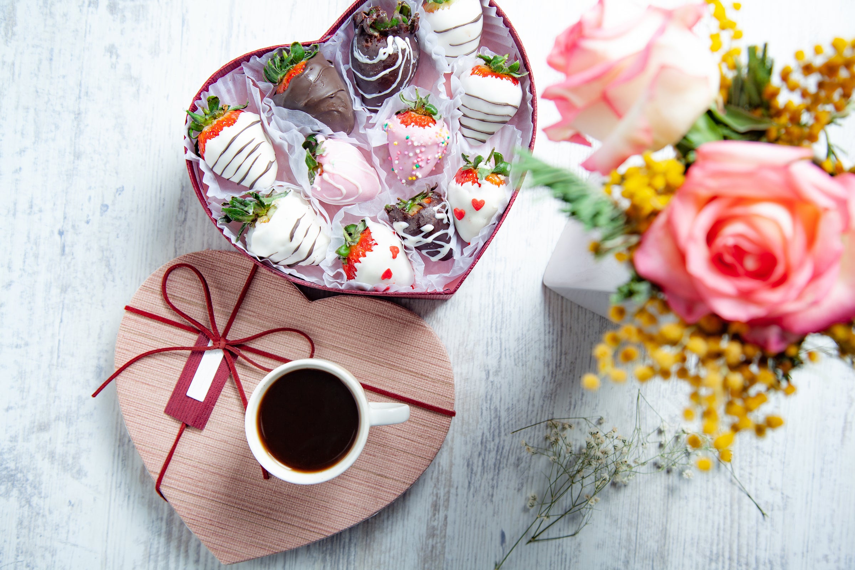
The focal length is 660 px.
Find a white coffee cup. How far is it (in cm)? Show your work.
Position in the image: (362, 433)
Edge pixels: (247, 436), (406, 404)
Apparent size = √((406 − 247)² + (436 − 404)²) = 162 px
Real size ≈ 7.4 cm
Depth = focal length × real size ÷ apparent size = 660 × 7.4 ÷ 162 = 30.1 cm
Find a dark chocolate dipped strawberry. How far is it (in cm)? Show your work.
Position in the image: (310, 86)
Edge pixels: (274, 55), (352, 124)
Apparent size = √((352 − 274)² + (124 − 55)²) = 104 px
Real size ≈ 5.0 cm
Depth = focal length × real size ÷ apparent size = 660 × 5.0 ÷ 104 = 31.7 cm
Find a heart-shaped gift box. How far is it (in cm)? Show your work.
Position in the image: (216, 422)
Edge pixels: (116, 363), (442, 440)
Apparent size = √((442 − 116)² + (440 − 363)²) = 335 px
Real size ≈ 17.6 cm
Depth = focal length × real size ÷ apparent size = 660 × 17.6 ÷ 335 = 34.7 cm
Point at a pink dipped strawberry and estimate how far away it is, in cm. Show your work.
Position in the image: (415, 139)
Edge pixels: (410, 183), (418, 91)
Apparent size = √((418 − 410)² + (183 − 91)²) = 92 px
Real size ≈ 4.5 cm
Depth = focal length × real size ÷ apparent size = 660 × 4.5 ÷ 92 = 32.3 cm
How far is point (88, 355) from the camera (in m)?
0.376
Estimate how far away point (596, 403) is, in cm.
37.1
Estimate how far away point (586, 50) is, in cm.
20.0
